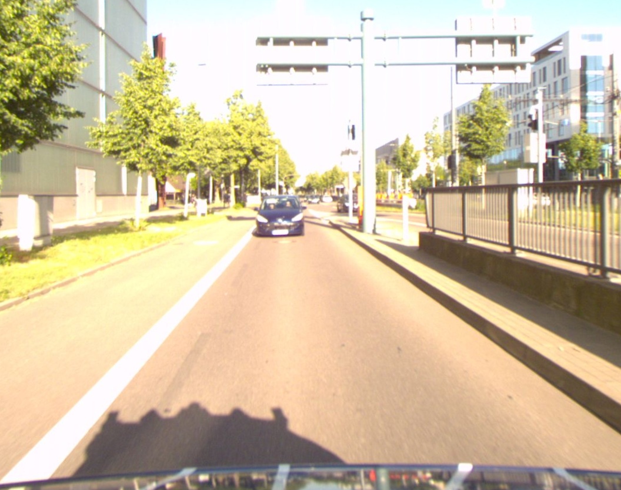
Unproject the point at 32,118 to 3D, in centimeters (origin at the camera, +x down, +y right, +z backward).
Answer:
(-273, -605, -1112)

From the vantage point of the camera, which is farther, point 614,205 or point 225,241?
point 225,241

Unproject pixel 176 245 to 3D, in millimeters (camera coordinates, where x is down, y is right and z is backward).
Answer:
(-28, -4622, -18022)

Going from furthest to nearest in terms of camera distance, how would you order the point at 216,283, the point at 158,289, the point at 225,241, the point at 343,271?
the point at 225,241, the point at 343,271, the point at 216,283, the point at 158,289

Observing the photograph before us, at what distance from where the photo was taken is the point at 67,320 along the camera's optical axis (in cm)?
727

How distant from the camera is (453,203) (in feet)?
33.8

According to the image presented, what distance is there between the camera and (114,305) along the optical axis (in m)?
8.21

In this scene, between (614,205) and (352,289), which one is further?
(352,289)

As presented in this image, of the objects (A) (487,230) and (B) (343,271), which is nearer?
(A) (487,230)

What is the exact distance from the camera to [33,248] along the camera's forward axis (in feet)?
43.6

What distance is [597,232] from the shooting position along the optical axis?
18.2 feet

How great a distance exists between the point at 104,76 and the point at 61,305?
25639 millimetres

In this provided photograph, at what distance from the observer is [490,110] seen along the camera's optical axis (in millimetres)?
28278

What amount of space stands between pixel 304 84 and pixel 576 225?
13.8 m

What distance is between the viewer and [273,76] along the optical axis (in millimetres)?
18271

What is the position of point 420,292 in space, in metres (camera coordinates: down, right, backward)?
(0.71, 1.66, -8.44)

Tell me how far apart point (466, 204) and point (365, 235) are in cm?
846

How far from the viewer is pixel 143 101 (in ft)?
63.7

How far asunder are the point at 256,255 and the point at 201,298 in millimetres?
5874

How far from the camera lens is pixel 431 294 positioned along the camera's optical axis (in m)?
7.89

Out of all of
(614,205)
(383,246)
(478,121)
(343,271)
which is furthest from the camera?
(478,121)

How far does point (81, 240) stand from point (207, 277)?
8226 mm

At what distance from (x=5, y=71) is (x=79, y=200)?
18.2m
